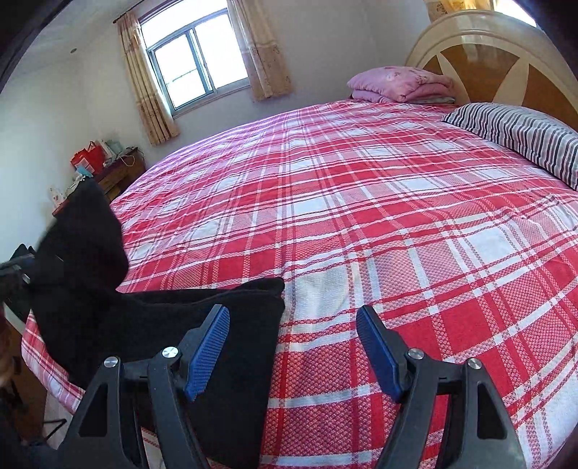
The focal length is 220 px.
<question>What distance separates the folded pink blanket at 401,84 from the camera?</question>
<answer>71 cm.</answer>
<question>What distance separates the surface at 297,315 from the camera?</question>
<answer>17 cm.</answer>
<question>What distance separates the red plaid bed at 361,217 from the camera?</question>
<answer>25 cm.</answer>
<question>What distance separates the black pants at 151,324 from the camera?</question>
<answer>18 cm.</answer>
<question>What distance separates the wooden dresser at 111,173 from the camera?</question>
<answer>167 cm.</answer>
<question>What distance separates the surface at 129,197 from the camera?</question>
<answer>73 cm.</answer>
